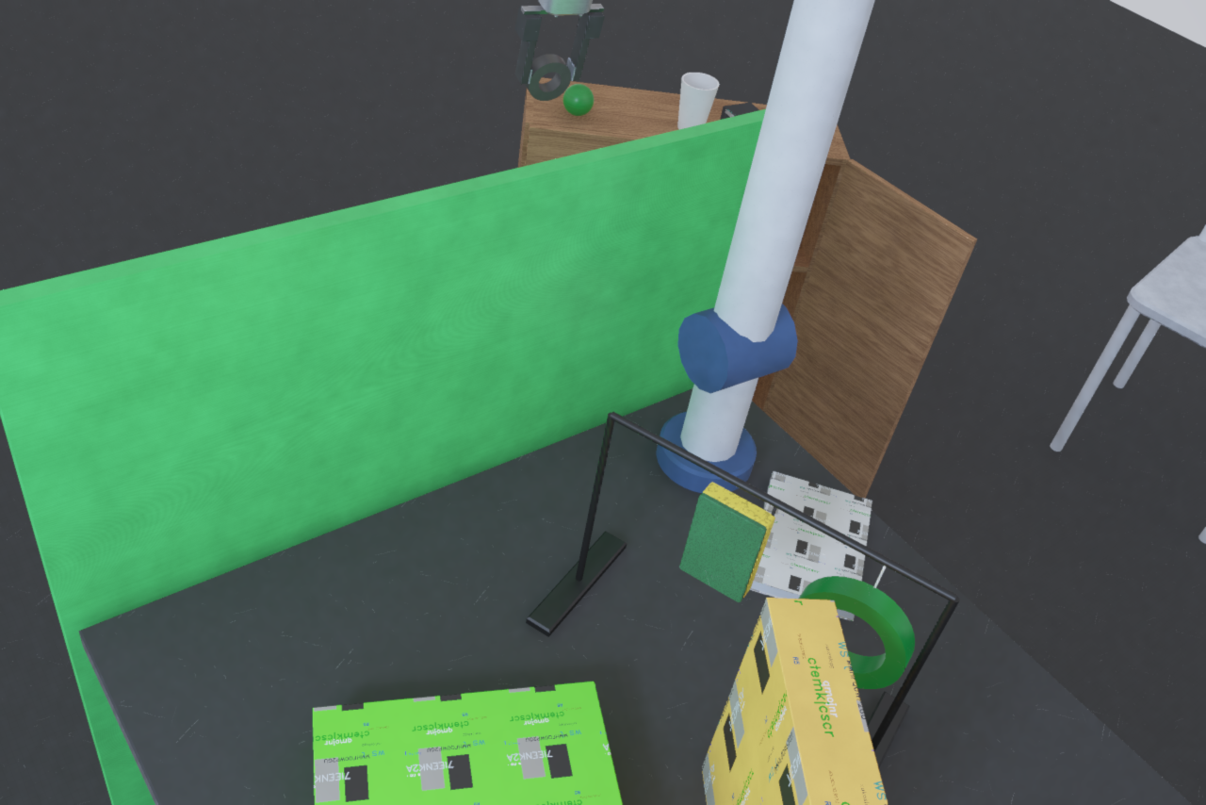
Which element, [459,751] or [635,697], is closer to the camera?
[459,751]

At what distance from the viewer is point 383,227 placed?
3.520ft

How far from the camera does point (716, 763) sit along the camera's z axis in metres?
1.061

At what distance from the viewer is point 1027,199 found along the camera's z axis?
12.050ft

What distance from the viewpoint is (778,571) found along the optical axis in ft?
4.262

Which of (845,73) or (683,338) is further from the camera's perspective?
(683,338)

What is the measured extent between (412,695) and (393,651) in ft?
0.183

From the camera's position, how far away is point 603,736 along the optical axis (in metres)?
1.060

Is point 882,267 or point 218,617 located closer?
point 218,617

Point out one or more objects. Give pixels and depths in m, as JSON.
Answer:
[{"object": "sponge", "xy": [726, 541], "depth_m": 1.063}, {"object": "book", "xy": [806, 546], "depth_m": 1.335}]

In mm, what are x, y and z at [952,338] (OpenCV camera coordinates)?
(936, -171, 3029)

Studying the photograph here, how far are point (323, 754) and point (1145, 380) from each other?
2655 millimetres

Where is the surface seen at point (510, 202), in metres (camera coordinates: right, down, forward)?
(-0.095, -0.204, 1.152)

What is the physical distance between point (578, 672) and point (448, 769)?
0.206 meters

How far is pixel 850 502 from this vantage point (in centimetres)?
140.0

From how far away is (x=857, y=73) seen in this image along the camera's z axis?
4.218m

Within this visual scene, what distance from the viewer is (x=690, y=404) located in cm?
137.7

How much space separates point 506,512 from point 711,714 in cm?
33.9
